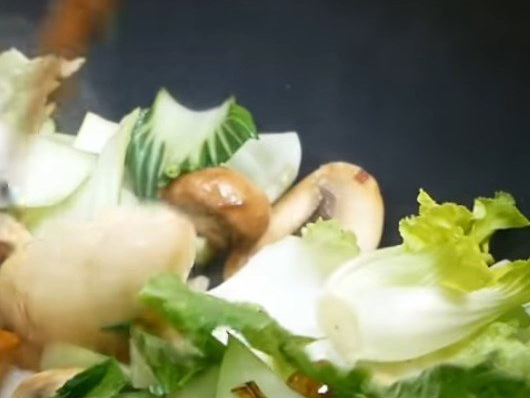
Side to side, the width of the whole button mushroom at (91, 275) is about 3 centimetres.
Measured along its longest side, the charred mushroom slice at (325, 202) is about 5 centimetres.
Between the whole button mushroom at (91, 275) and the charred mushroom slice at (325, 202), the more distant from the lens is the charred mushroom slice.
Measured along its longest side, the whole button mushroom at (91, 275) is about 5 centimetres.
